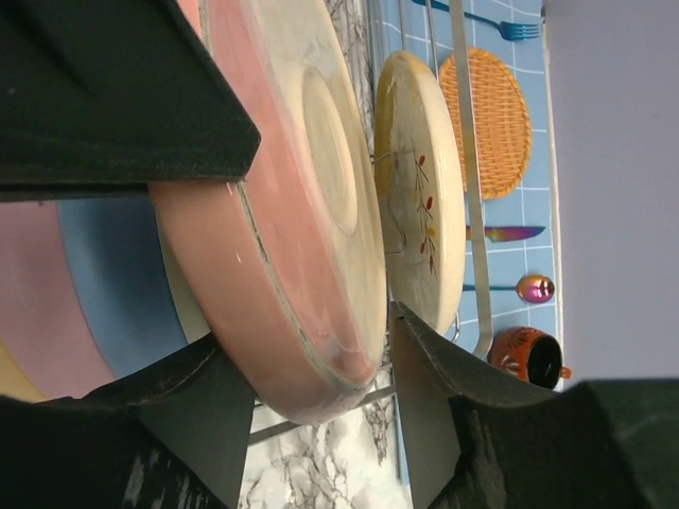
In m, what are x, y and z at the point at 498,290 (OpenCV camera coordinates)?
(0.200, 0.043, 0.534)

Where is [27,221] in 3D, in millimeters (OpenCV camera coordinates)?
(-97, -11, 127)

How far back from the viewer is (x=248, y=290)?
0.295ft

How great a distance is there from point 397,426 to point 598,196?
1.394 ft

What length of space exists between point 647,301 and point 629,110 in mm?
252

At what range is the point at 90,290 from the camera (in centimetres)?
13.8

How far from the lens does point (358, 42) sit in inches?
16.66

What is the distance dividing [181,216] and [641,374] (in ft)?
2.108

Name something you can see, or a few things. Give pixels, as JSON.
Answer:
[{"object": "salmon-rimmed plate", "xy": [319, 180]}]

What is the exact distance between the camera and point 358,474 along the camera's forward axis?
0.414 meters

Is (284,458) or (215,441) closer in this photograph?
(215,441)

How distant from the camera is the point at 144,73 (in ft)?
0.202

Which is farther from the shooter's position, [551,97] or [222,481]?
[551,97]

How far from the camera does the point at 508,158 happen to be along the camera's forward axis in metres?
0.527

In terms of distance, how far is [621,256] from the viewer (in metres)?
0.556

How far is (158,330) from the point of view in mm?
158

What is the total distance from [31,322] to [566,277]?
654mm

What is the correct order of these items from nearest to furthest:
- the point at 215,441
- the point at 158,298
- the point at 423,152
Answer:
the point at 215,441, the point at 158,298, the point at 423,152
